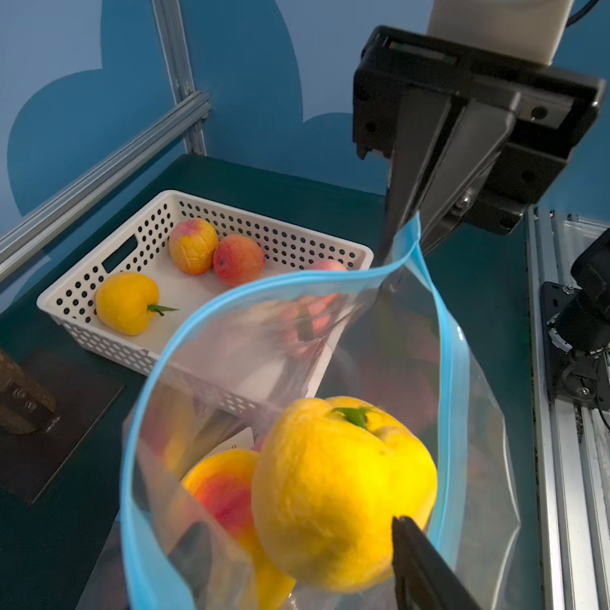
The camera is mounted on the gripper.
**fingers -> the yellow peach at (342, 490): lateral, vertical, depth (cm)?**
1.2 to the right; 0.0 up; 1.0 forward

